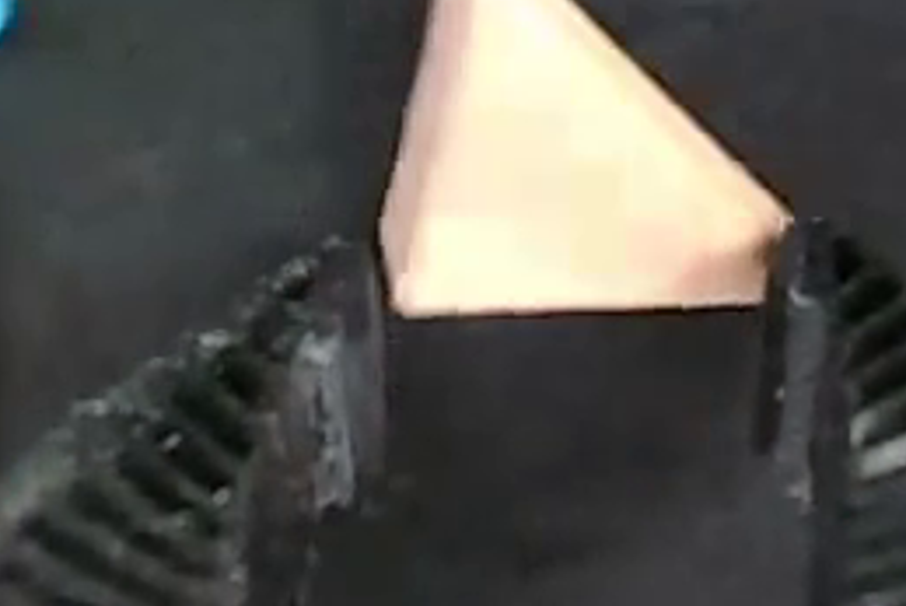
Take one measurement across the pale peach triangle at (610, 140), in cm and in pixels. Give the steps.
Physical size ≈ 2.8 cm
Endpoints: (409, 98), (748, 170)
Size in the image = √((748 − 409)² + (170 − 98)²) = 347 px
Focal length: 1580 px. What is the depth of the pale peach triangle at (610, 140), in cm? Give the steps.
Distance = focal length × physical size / size in the image = 1580 × 2.8 / 347 = 12.7 cm
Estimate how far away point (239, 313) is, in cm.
11.7
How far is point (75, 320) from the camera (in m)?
0.135
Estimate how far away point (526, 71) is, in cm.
11.9
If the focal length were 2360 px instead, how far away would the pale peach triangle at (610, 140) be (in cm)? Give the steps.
Distance = focal length × physical size / size in the image = 2360 × 2.8 / 347 = 19.0 cm
